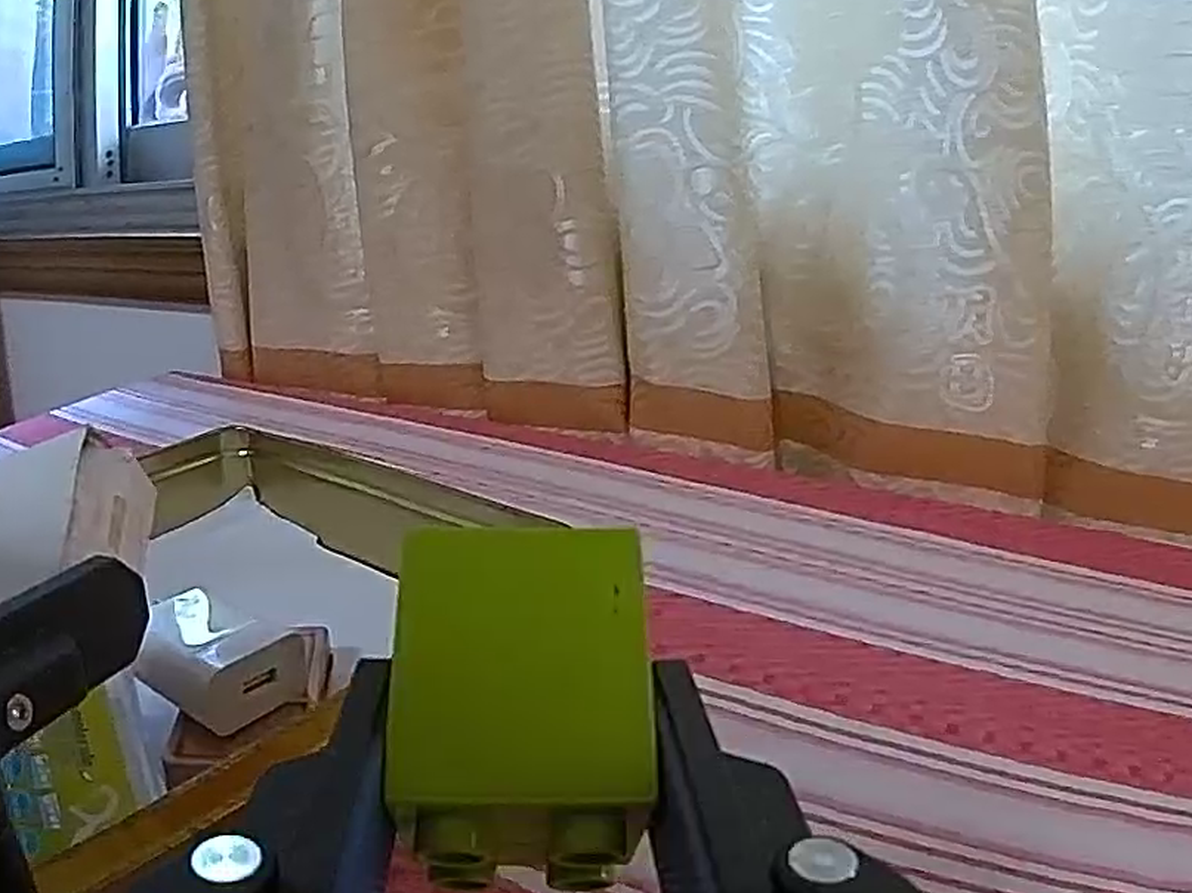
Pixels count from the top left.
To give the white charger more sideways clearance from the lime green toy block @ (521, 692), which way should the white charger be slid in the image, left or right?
Left
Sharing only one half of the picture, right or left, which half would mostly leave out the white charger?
Right
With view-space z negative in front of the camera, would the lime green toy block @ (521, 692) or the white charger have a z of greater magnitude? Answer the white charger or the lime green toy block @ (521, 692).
The white charger
